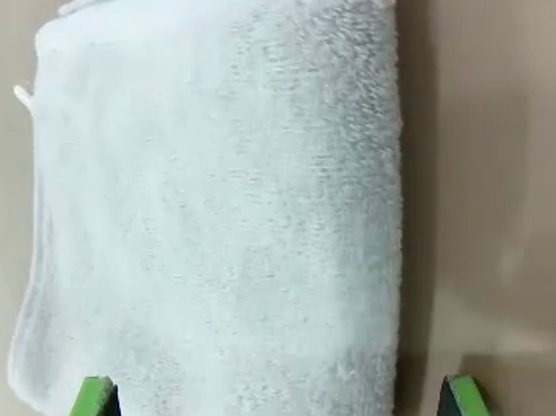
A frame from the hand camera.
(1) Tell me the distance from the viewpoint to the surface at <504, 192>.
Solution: 4.9in.
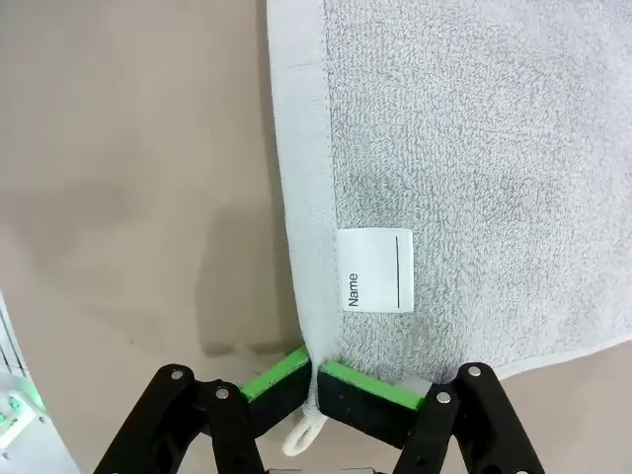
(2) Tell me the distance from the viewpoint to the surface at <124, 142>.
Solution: 4.5in.
